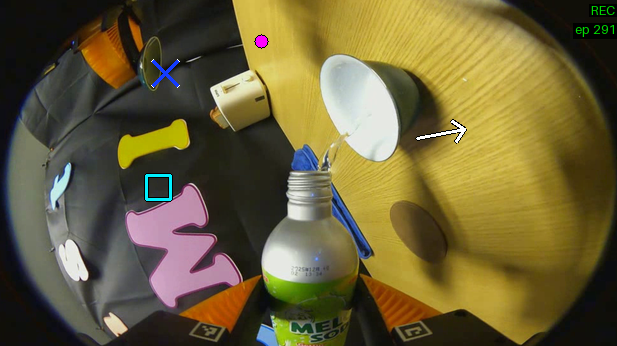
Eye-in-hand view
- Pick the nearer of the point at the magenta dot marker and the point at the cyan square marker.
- The point at the magenta dot marker.
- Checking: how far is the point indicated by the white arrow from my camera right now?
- 9.5 cm.
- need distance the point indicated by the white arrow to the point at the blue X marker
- 109.9 cm.
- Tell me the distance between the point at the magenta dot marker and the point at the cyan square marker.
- 55.7 cm.
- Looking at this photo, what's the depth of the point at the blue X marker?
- 67.6 cm.
